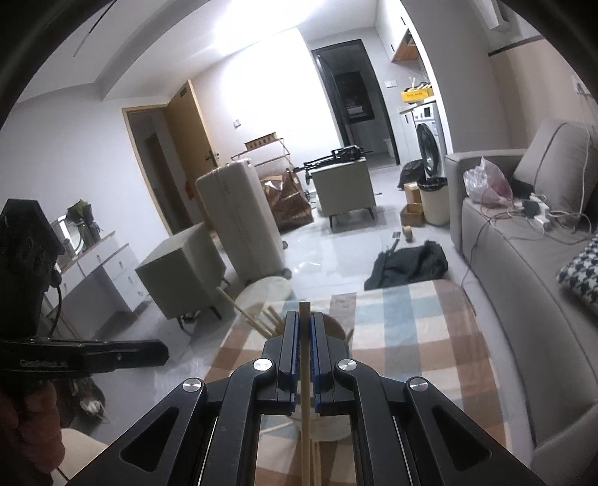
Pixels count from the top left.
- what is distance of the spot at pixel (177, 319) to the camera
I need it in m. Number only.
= 1.22
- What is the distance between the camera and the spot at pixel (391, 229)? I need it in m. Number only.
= 1.53
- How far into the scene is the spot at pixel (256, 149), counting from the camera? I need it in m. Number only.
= 2.51
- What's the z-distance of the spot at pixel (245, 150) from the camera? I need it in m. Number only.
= 2.63
